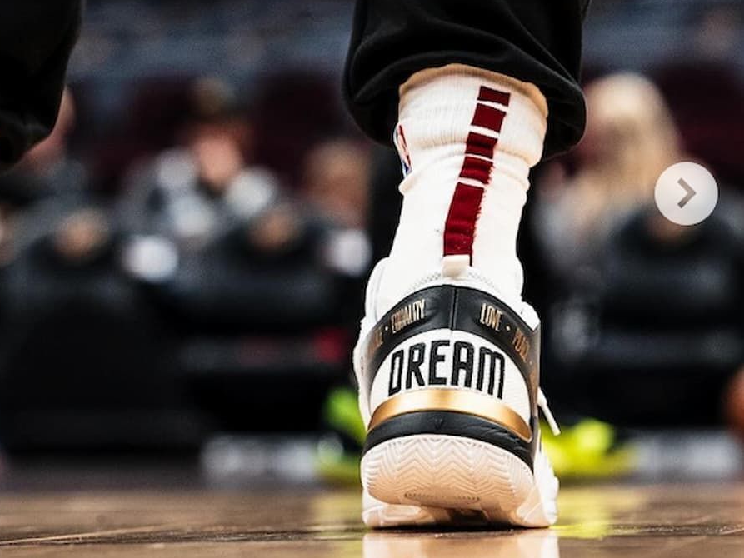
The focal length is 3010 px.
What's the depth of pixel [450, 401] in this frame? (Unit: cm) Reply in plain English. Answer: Relative to the camera, pixel [450, 401] sits at a depth of 144.3 cm.
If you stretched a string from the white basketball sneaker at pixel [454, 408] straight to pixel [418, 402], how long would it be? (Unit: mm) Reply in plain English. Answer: The distance of the white basketball sneaker at pixel [454, 408] from pixel [418, 402] is about 18 mm.
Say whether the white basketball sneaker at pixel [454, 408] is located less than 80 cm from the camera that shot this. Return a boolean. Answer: false
